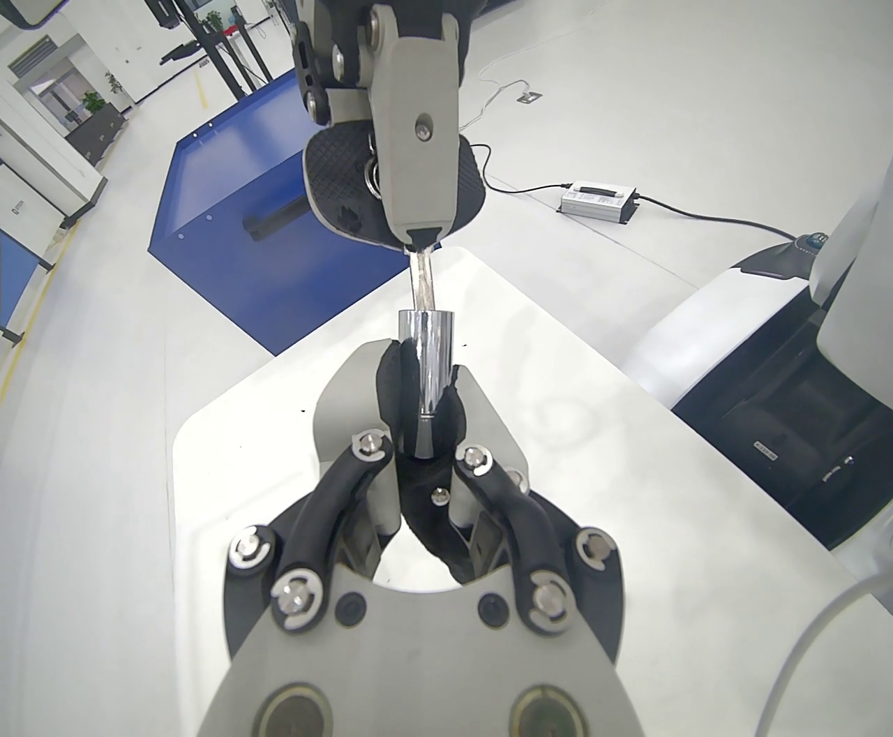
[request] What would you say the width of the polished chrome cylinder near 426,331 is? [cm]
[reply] Something like 1.5 centimetres.
